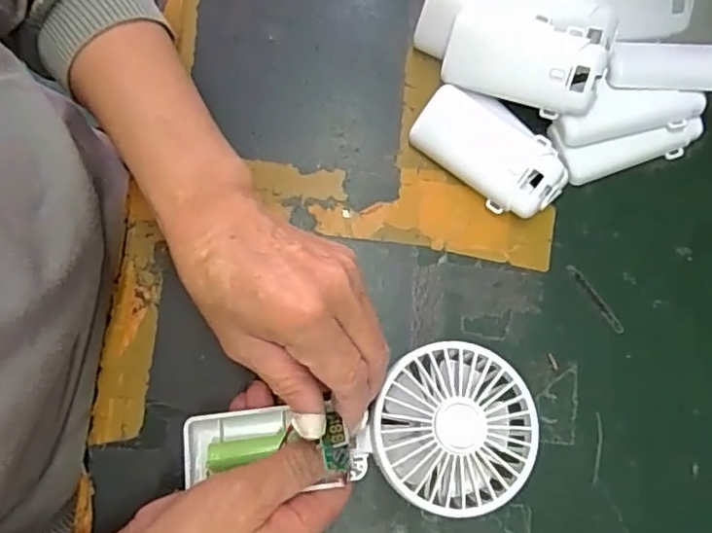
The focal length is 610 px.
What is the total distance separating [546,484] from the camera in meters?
0.35

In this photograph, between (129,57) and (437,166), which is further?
(437,166)

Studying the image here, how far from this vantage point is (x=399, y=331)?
37.2 centimetres

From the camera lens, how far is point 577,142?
0.38 m

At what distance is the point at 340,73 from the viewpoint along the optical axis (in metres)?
0.41

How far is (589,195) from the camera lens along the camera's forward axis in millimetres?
390

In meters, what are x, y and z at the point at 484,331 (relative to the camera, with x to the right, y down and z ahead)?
(0.079, 0.040, 0.372)

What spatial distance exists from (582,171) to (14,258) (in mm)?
323

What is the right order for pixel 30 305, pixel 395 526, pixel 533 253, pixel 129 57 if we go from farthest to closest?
pixel 533 253 > pixel 395 526 > pixel 129 57 > pixel 30 305

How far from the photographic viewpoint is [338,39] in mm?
411

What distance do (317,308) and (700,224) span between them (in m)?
0.27

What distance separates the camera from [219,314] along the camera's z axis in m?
0.28

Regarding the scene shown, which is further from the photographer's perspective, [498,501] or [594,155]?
[594,155]

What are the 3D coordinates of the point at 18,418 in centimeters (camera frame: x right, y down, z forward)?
(-15.5, 7.0, 27.9)

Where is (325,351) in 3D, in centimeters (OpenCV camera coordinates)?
(-1.3, 3.7, 26.5)

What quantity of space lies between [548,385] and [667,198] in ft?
0.48

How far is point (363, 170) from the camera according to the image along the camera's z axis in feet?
1.28

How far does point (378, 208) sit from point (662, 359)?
0.648 feet

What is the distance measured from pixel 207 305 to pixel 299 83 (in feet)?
0.63

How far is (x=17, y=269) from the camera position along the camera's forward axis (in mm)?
264

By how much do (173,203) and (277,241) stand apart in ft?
0.17

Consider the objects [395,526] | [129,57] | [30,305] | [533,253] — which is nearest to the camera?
[30,305]

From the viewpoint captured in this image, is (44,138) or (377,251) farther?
(377,251)
